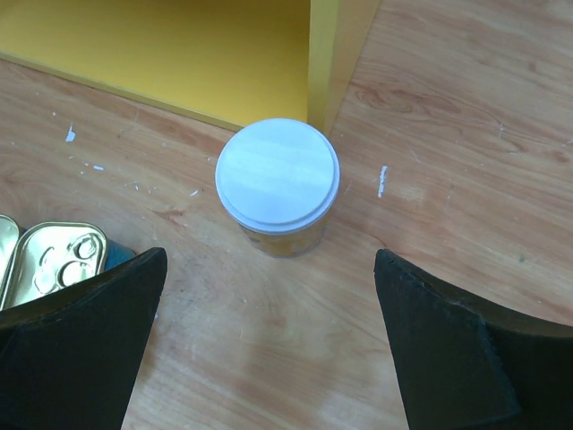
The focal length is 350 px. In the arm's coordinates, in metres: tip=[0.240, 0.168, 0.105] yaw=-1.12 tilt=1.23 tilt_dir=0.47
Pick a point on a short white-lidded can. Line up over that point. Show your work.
Short white-lidded can: pixel (277, 174)
Spot straight below the gripper: (279, 289)
Offset right in the image ≈ 0.002 m
Offset up in the image ≈ 0.048 m
Image right, in the arm's axes = (cos(yaw), sin(yaw)) = (cos(-1.12), sin(-1.12)) = (0.436, -0.900)
Image up, in the arm's axes = (-sin(yaw), cos(yaw)) = (0.900, 0.436)
Move = offset right × image right + offset up × image up = 0.002 × (0.436, -0.900) + 0.048 × (0.900, 0.436) = (0.044, 0.019) m
New position = tip + move = (0.240, 0.168) + (0.044, 0.019) = (0.284, 0.187) m
Distance to move = √(0.044² + 0.019²) = 0.048 m
Lined up before moving (within 0.02 m)? 0.048 ≥ 0.02, so no
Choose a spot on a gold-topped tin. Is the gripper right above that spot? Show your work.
Gold-topped tin: pixel (56, 254)
Spot straight below the gripper: (279, 289)
Offset right in the image ≈ -0.128 m
Offset up in the image ≈ 0.012 m
Image right, in the arm's axes = (cos(yaw), sin(yaw)) = (cos(-1.12), sin(-1.12)) = (0.436, -0.900)
Image up, in the arm's axes = (-sin(yaw), cos(yaw)) = (0.900, 0.436)
Move = offset right × image right + offset up × image up = -0.128 × (0.436, -0.900) + 0.012 × (0.900, 0.436) = (-0.045, 0.120) m
New position = tip + move = (0.240, 0.168) + (-0.045, 0.120) = (0.195, 0.288) m
Distance to move = √((-0.045)² + 0.120²) = 0.128 m
Lined up (within 0.02 m)? 0.128 ≥ 0.02, so no
